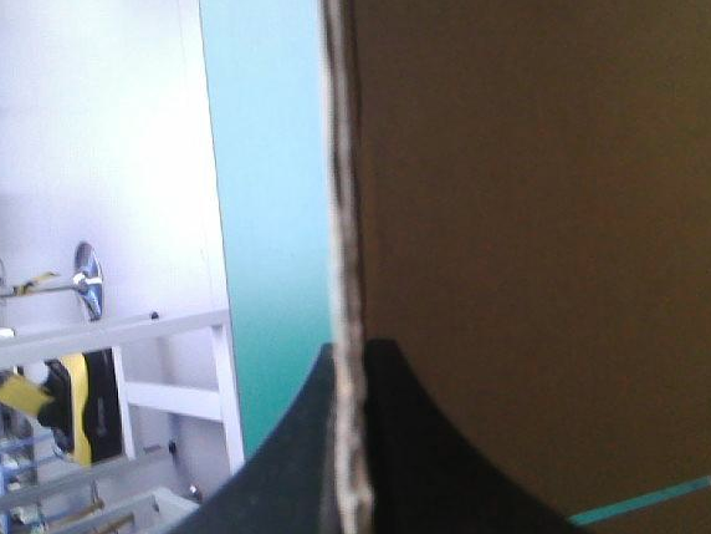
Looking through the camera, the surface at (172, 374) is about 2.46 metres away.
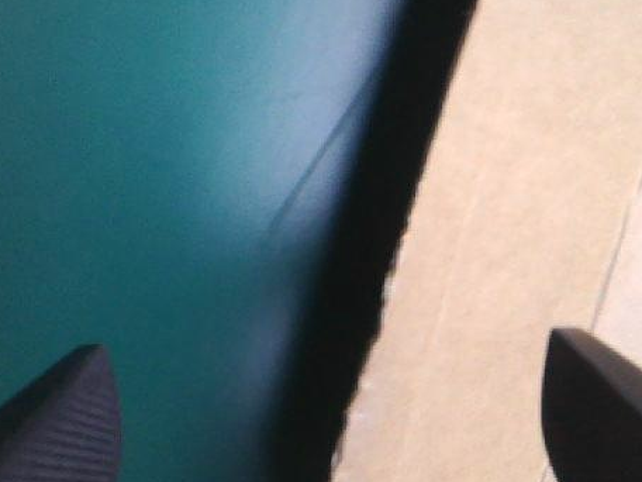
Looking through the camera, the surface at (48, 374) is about 0.10 metres away.
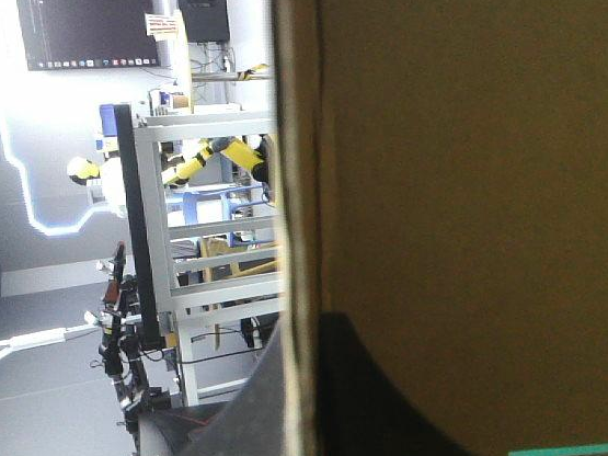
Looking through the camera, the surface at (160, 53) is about 5.12 metres away.
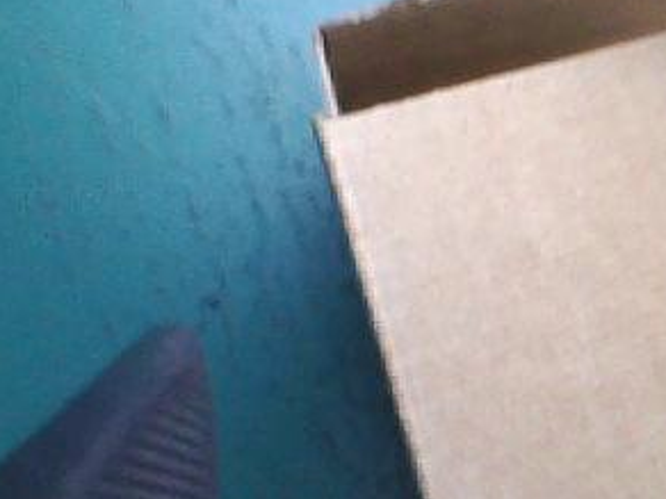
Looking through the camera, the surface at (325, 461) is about 0.31 metres away.
